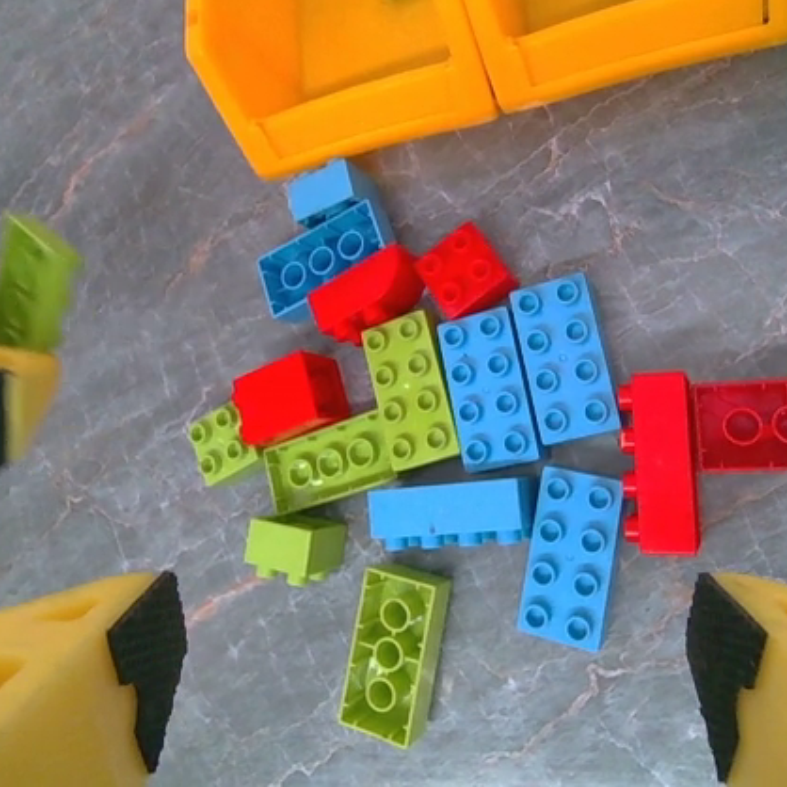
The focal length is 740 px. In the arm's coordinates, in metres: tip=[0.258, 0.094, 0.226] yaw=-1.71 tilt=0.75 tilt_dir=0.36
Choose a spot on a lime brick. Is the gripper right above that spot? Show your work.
Lime brick: at (405, 603)
Where the gripper would land: (646, 519)
Error right in the picture ≈ -0.097 m
Error up in the picture ≈ -0.036 m
Picture right, in the arm's axes = (cos(yaw), sin(yaw)) = (cos(-1.71), sin(-1.71)) = (-0.139, -0.990)
Picture up, in the arm's axes = (-sin(yaw), cos(yaw)) = (0.990, -0.139)
Move = error right * picture right + error up * picture up = -0.097 * (-0.139, -0.990) + (-0.036) * (0.990, -0.139) = (-0.022, 0.101) m
Goal = tip + move = (0.258, 0.094) + (-0.022, 0.101) = (0.236, 0.195) m
Length of the move = sqrt((-0.022)^2 + 0.101^2) = 0.103 m
Lined up (within 0.02 m)? 0.103 >= 0.02, so no
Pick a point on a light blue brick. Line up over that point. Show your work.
Light blue brick: at (577, 531)
Where the gripper would land: (646, 519)
Error right in the picture ≈ -0.027 m
Error up in the picture ≈ -0.006 m
Picture right, in the arm's axes = (cos(yaw), sin(yaw)) = (cos(-1.71), sin(-1.71)) = (-0.139, -0.990)
Picture up, in the arm's axes = (-sin(yaw), cos(yaw)) = (0.990, -0.139)
Move = error right * picture right + error up * picture up = -0.027 * (-0.139, -0.990) + (-0.006) * (0.990, -0.139) = (-0.002, 0.028) m
Goal = tip + move = (0.258, 0.094) + (-0.002, 0.028) = (0.256, 0.122) m
Length of the move = sqrt((-0.002)^2 + 0.028^2) = 0.028 m
Lined up before moving (within 0.02 m)? 0.028 >= 0.02, so no
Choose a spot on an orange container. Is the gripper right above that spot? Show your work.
Orange container: at (321, 66)
Where the gripper would land: (646, 519)
Error right in the picture ≈ -0.154 m
Error up in the picture ≈ 0.221 m
Picture right, in the arm's axes = (cos(yaw), sin(yaw)) = (cos(-1.71), sin(-1.71)) = (-0.139, -0.990)
Picture up, in the arm's axes = (-sin(yaw), cos(yaw)) = (0.990, -0.139)
Move = error right * picture right + error up * picture up = -0.154 * (-0.139, -0.990) + 0.221 * (0.990, -0.139) = (0.240, 0.122) m
Goal = tip + move = (0.258, 0.094) + (0.240, 0.122) = (0.498, 0.216) m
Length of the move = sqrt(0.240^2 + 0.122^2) = 0.269 m
Lined up (within 0.02 m)? 0.269 >= 0.02, so no
